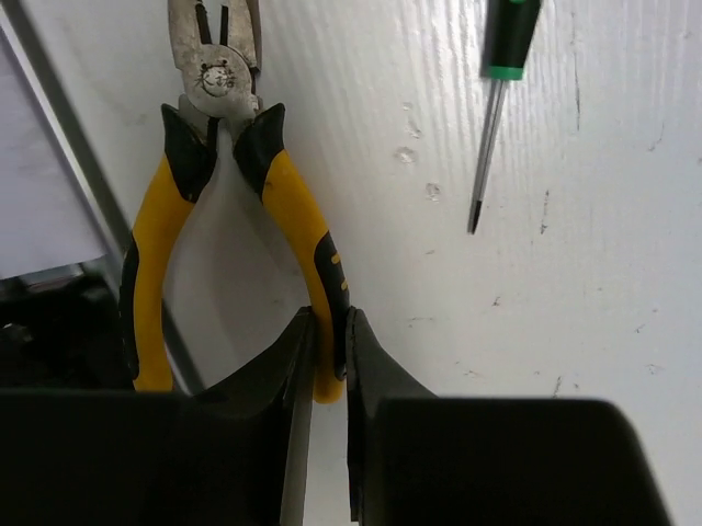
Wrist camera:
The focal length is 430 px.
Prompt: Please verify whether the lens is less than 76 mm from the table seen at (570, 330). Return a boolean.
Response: false

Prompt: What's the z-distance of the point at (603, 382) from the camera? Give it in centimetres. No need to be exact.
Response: 17 cm

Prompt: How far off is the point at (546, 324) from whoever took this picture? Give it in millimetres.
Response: 163 mm

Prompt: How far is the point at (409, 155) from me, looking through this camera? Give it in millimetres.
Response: 138 mm

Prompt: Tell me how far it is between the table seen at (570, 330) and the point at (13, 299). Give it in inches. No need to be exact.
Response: 8 in

